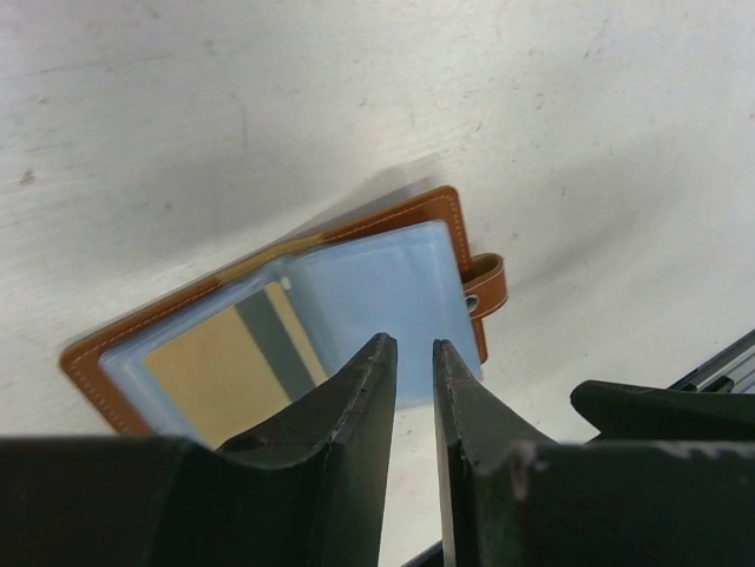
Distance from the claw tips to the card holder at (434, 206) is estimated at 8.8 cm.
